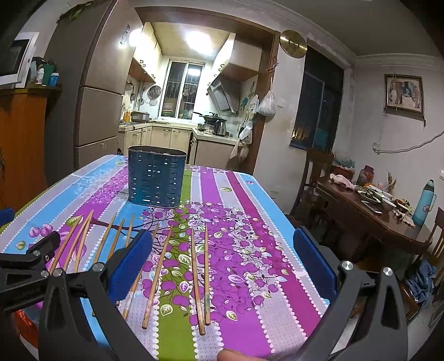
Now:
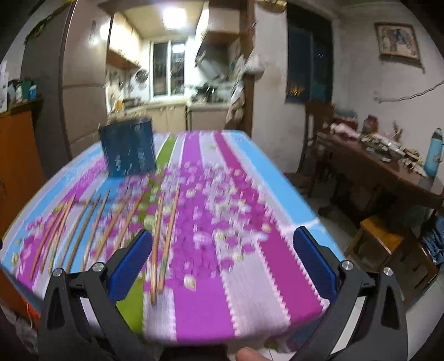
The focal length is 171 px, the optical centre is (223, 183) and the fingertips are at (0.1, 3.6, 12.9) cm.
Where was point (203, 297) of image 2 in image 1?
[243, 327]
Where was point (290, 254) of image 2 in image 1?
[304, 292]
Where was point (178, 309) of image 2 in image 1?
[225, 338]
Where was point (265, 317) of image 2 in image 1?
[290, 338]
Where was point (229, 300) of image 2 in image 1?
[264, 327]
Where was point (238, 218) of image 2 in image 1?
[262, 262]
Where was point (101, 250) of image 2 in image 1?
[137, 282]
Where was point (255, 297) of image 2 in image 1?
[282, 325]
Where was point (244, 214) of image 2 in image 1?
[267, 259]
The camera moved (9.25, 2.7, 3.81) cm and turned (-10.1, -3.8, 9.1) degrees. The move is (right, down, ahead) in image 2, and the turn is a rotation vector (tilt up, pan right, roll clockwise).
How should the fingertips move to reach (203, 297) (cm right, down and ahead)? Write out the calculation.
In image 1: (243, 327)
Lens distortion: too large to triangulate
Estimated depth: about 16.2 cm
Right of the camera: about -2.3 cm
Down from the camera: about 13.0 cm
Offset = (right, down, depth) - fingertips = (-2.3, 13.0, 16.2) - (0.1, 3.6, 12.9) = (-2.4, 9.4, 3.3) cm
Would the fingertips close on that exact spot? no
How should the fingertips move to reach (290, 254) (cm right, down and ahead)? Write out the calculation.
In image 1: (304, 292)
Lens distortion: too large to triangulate
Estimated depth: about 21.5 cm
Right of the camera: about 9.6 cm
Down from the camera: about 10.1 cm
Offset = (right, down, depth) - fingertips = (9.6, 10.1, 21.5) - (0.1, 3.6, 12.9) = (9.5, 6.5, 8.6) cm
Would the fingertips close on that exact spot? no
